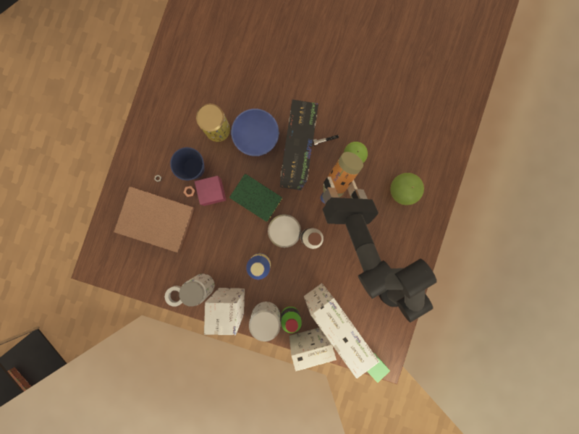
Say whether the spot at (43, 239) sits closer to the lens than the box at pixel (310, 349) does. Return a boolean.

False

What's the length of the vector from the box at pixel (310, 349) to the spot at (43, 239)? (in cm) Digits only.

156.8

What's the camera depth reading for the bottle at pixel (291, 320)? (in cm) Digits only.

93.3

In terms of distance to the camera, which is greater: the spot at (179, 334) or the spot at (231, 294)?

spot at (179, 334)

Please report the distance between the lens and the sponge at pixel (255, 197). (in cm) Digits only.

100.4

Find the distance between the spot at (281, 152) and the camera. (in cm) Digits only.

104.8

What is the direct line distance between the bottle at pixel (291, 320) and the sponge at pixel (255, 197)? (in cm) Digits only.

31.5

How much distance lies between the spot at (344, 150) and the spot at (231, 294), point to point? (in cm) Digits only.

45.9

